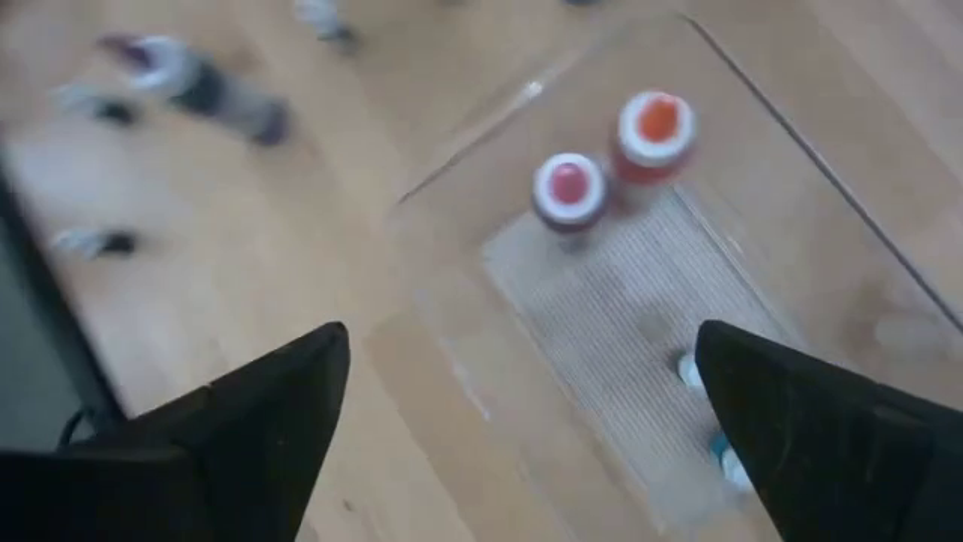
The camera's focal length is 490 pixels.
1. need width of the small red-capped food coloring bottle at (653, 137)
No need to be exact. Tell me briefly.
Roughly 31 millimeters.
2. Guess how far the small red-capped food coloring bottle at (653, 137) is from the lens. No need to be exact. Tell me briefly.
Looks like 189 millimeters.
